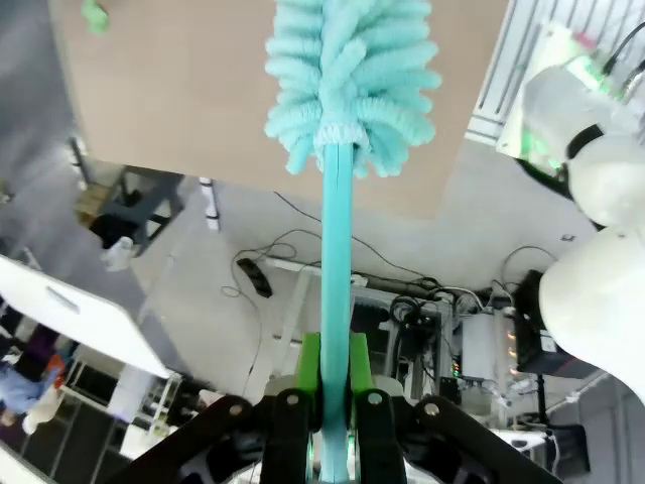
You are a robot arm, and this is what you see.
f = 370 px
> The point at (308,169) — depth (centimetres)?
about 51.2 cm
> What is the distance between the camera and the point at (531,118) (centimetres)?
about 47.3 cm
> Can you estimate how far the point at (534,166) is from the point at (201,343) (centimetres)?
about 351.3 cm
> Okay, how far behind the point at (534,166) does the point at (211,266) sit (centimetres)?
about 185.7 cm
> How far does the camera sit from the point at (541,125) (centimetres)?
about 44.2 cm
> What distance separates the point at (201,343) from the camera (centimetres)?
about 345.9 cm
